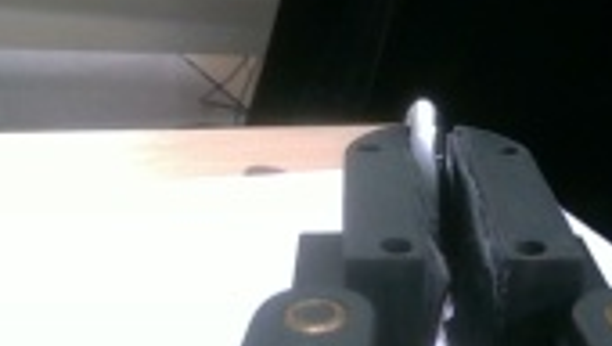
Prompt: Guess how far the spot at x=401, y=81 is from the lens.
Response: About 172.0 centimetres from the camera.

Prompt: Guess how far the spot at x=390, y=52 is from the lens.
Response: About 165.3 centimetres from the camera.

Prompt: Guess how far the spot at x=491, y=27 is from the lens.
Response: About 157.1 centimetres from the camera.

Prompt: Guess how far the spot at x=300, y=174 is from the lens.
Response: About 58.6 centimetres from the camera.

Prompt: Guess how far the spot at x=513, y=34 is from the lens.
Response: About 153.4 centimetres from the camera.

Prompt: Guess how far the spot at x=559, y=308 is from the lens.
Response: About 7.7 centimetres from the camera.

